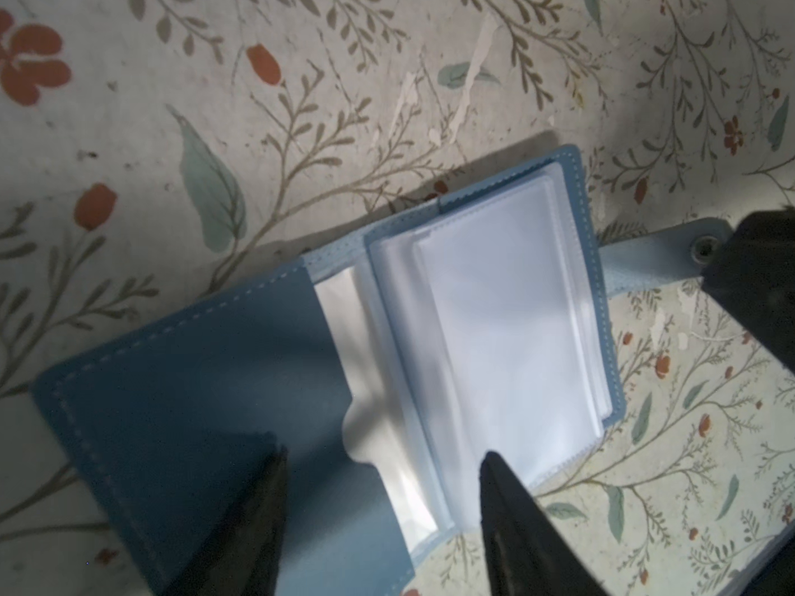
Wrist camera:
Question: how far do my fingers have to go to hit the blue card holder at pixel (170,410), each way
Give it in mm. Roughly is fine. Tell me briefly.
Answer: Move 49 mm left, 20 mm up and 1 mm forward.

